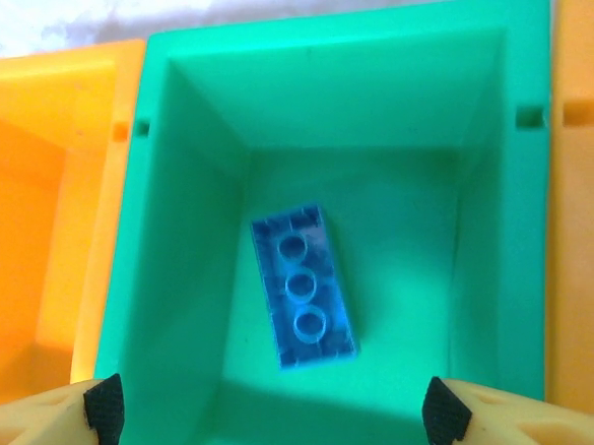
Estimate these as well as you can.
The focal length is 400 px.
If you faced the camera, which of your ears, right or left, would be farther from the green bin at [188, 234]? left
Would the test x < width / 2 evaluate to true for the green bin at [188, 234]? yes
